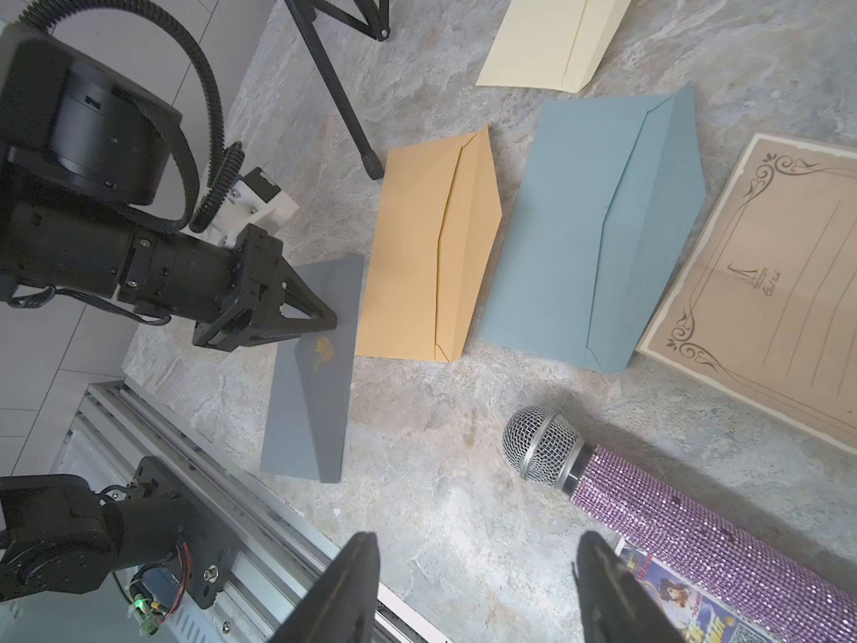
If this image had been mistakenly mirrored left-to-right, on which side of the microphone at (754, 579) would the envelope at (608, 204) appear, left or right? Right
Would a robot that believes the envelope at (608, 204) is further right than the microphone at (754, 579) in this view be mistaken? Yes
